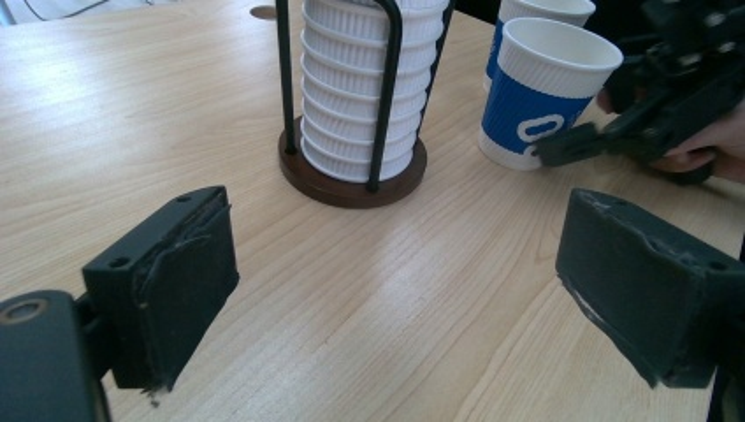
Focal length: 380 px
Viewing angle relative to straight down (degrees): 45 deg
